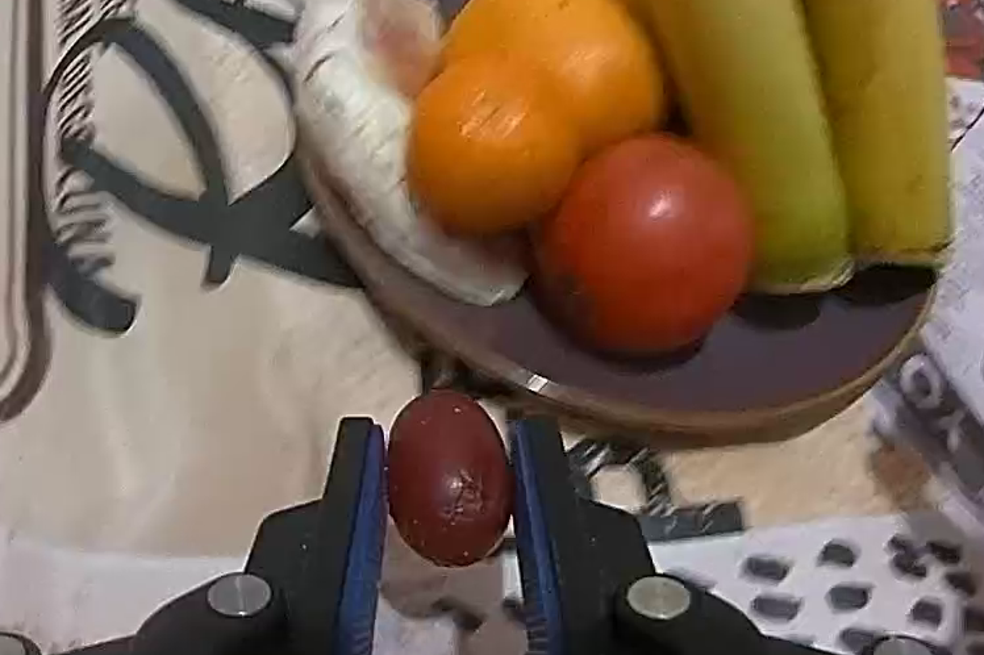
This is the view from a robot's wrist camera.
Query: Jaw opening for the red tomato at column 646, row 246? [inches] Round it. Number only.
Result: 2
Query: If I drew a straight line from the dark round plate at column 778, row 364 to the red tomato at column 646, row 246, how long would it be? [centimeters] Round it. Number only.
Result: 5
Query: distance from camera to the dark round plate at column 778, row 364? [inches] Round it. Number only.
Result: 7
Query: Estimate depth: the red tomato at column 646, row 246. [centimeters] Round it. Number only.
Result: 16
